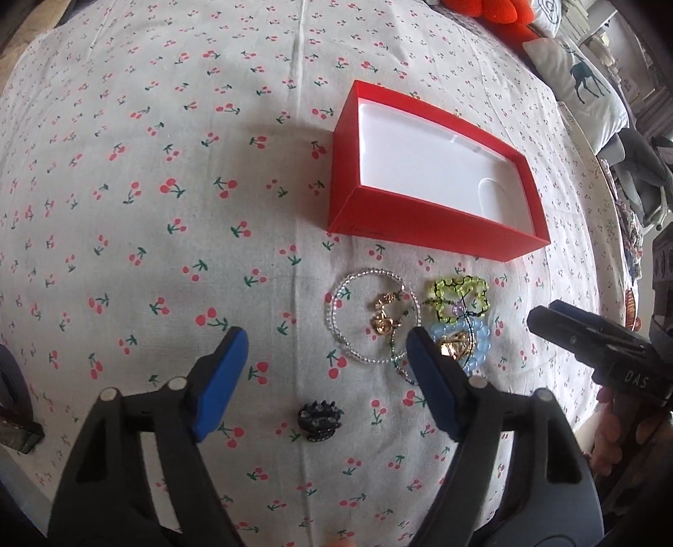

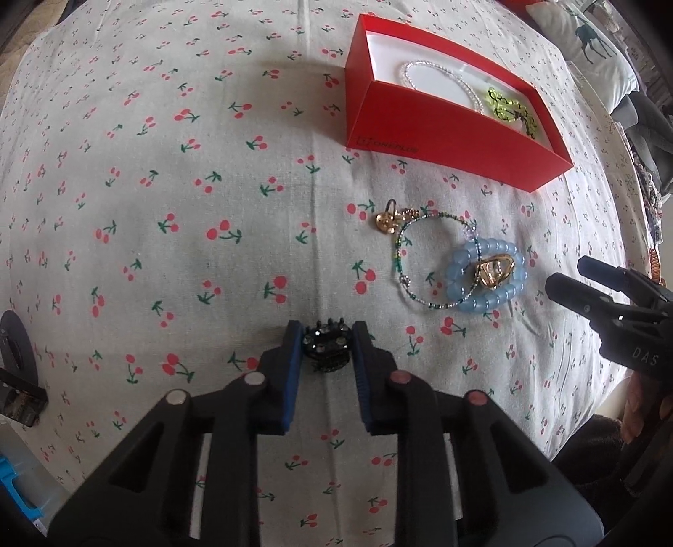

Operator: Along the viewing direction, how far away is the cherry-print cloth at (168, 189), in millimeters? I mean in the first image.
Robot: 135 millimetres
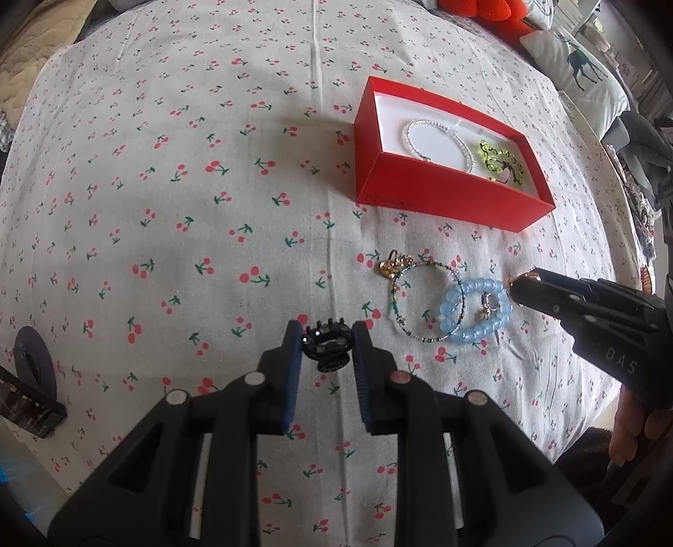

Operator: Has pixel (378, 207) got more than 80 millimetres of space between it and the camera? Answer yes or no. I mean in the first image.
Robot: yes
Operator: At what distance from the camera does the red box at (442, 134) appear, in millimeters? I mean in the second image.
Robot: 127 millimetres
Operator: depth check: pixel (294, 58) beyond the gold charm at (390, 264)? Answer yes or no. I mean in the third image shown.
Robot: yes
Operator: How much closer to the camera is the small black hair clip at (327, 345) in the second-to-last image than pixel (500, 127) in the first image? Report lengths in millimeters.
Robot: 148 millimetres
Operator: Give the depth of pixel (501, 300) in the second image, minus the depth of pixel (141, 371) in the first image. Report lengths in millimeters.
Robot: 34 millimetres
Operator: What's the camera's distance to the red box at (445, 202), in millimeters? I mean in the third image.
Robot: 174 millimetres
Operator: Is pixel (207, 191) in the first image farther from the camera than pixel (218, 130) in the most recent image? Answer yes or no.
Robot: no
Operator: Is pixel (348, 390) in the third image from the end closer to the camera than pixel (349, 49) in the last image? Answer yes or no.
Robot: yes
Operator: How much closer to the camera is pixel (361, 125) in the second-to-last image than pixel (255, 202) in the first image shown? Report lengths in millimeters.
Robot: 22 millimetres
